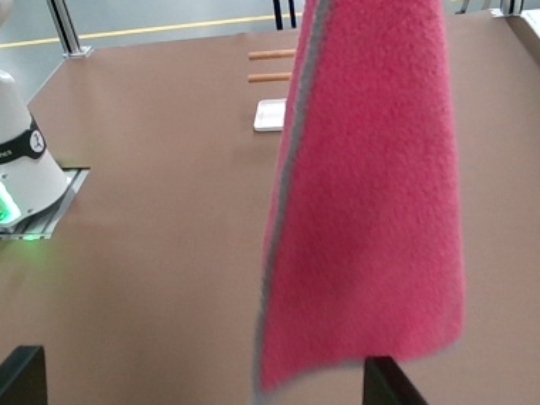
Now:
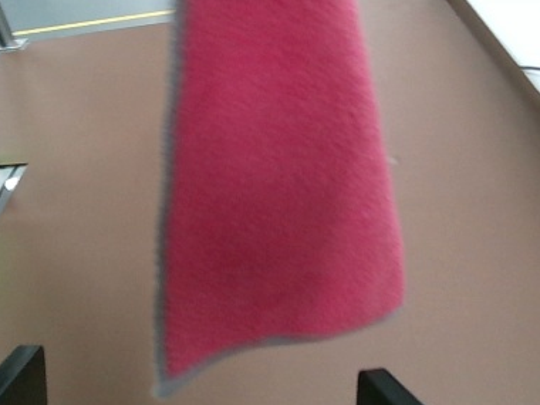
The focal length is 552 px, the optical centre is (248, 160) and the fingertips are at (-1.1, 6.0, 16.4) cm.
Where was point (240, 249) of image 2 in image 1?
[330, 280]
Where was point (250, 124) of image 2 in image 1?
[354, 171]
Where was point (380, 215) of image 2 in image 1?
[453, 253]
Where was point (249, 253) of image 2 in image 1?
[337, 284]
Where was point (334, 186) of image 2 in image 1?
[418, 227]
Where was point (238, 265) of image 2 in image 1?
[326, 293]
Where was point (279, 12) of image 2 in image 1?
[389, 78]
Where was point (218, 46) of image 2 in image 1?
[334, 105]
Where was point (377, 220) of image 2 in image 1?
[451, 258]
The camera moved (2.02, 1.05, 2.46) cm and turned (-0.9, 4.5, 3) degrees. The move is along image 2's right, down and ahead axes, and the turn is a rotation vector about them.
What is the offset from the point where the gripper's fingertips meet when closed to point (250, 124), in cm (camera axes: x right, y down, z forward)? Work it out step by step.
Same point in image 1: (354, 171)
Lens distortion: small
With the camera's turn undone = (354, 171) rotated by (0.9, -4.5, -3) degrees = (310, 158)
Shift in x = 310 - 250 = 60 px
Pixels from centre = 310 - 248 = 62 px
Depth = (focal length * move right - pixels from centre * move ahead) / shift = (552 * 2.02 - 62 * 2.46) / 60 = (1115.04 - 152.52) / 60 = 962.52 / 60 = 16.0 cm
Right of the camera = (x - centre x) * depth / focal length = (250 - 248) * 16.0 / 552 = 0.1 cm
Down from the camera = (y - centre y) * depth / focal length = (124 - 160) * 16.0 / 552 = -1.0 cm
From the fingertips = (right, down, depth) - fingertips = (0.1, -1.0, 16.0) - (-1.1, 6.0, 16.4) = (1.2, -7.0, -0.4) cm
Would the fingertips close on that exact spot? no
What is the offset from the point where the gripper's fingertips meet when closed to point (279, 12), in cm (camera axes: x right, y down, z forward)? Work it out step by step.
Same point in image 1: (389, 78)
Lens distortion: small
With the camera's turn undone = (389, 78) rotated by (0.9, -4.5, -3) degrees = (339, 64)
Shift in x = 339 - 279 = 60 px
Pixels from centre = 339 - 248 = 91 px
Depth = (focal length * move right - pixels from centre * move ahead) / shift = (552 * 2.02 - 91 * 2.46) / 60 = (1115.04 - 223.86) / 60 = 891.18 / 60 = 14.9 cm
Right of the camera = (x - centre x) * depth / focal length = (279 - 248) * 14.9 / 552 = 0.8 cm
Down from the camera = (y - centre y) * depth / focal length = (12 - 160) * 14.9 / 552 = -4.0 cm
From the fingertips = (right, down, depth) - fingertips = (0.8, -4.0, 14.9) - (-1.1, 6.0, 16.4) = (1.9, -10.0, -1.5) cm
Would the fingertips close on that exact spot? no
